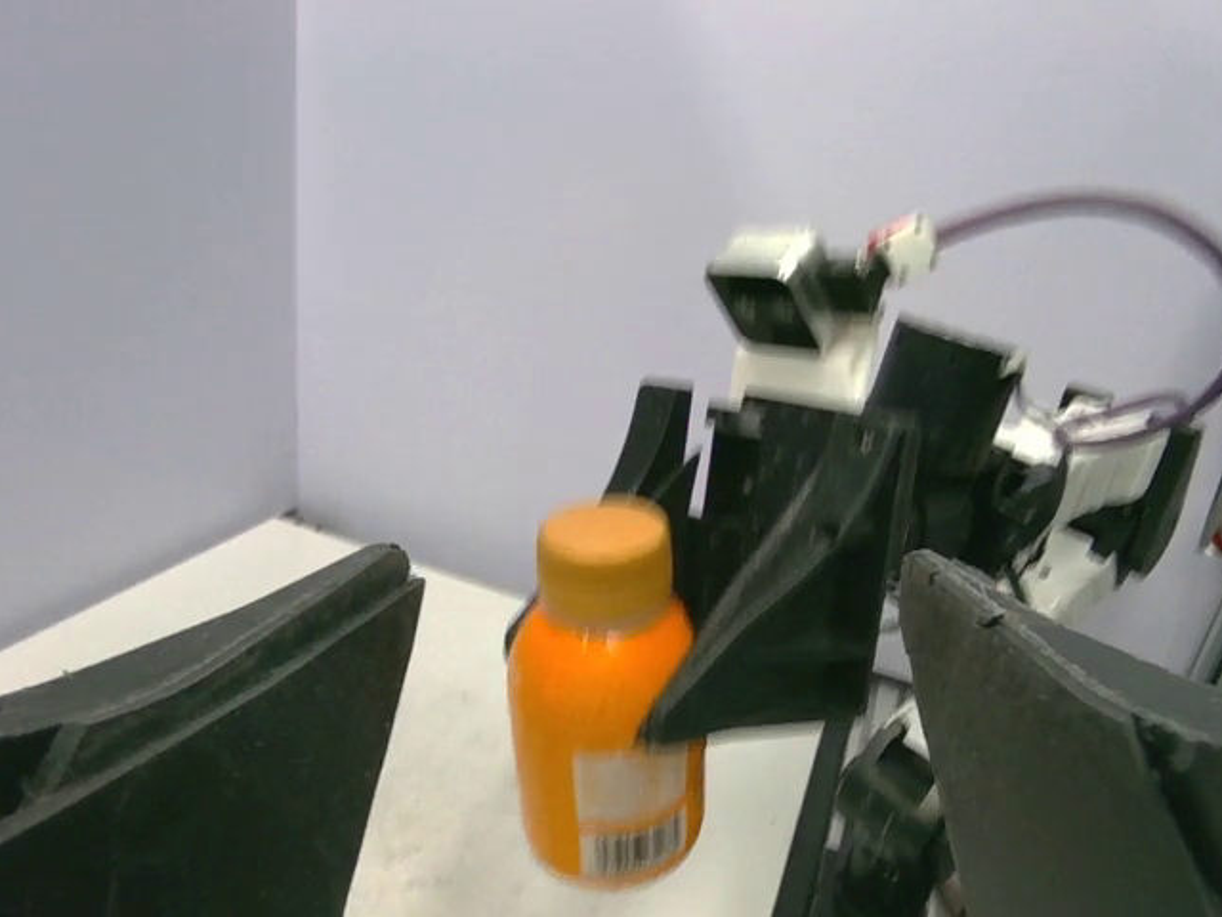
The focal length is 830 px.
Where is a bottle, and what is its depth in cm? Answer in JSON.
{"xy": [564, 702], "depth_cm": 23.3}
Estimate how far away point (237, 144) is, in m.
0.83
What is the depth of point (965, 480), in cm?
35.9
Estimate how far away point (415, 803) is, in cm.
64.4
